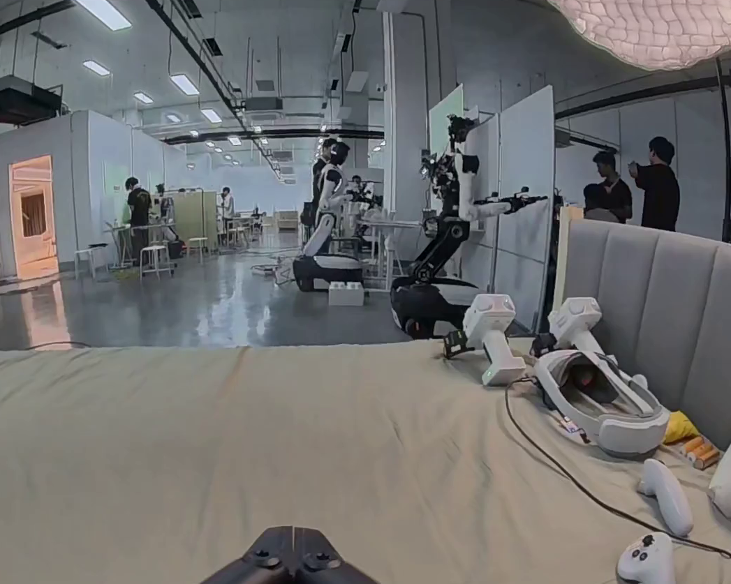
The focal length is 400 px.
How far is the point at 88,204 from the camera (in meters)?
5.464

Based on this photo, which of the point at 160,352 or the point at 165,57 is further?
the point at 165,57

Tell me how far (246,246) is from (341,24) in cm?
425.2

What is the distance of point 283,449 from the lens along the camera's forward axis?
0.516 meters

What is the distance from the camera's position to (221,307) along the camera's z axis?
11.367 feet

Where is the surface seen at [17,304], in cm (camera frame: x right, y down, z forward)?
(-425.1, -3.1, 360.9)

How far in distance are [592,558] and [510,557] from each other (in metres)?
0.104

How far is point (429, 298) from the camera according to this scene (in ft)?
8.502

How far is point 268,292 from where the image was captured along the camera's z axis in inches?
160.10

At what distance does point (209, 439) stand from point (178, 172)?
695.9 centimetres

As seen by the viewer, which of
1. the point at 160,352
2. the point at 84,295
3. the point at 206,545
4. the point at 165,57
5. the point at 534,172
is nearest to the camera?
the point at 206,545

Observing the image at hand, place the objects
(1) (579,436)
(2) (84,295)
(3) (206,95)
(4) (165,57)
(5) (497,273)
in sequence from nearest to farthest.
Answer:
(1) (579,436) → (5) (497,273) → (2) (84,295) → (4) (165,57) → (3) (206,95)

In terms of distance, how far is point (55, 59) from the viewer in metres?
4.599

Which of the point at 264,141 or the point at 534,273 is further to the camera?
the point at 264,141

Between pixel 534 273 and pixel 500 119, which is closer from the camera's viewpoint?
pixel 534 273

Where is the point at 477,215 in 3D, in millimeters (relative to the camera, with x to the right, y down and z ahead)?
(736, -508, 2550)

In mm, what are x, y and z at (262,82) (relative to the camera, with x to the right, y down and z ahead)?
(-1760, -4039, 6776)

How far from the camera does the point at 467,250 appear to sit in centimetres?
411.6

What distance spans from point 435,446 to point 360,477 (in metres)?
0.137

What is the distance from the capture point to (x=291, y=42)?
248.91 inches

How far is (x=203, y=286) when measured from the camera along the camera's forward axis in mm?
4312

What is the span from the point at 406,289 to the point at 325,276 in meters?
1.373

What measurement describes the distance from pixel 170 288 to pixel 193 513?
4.429 meters
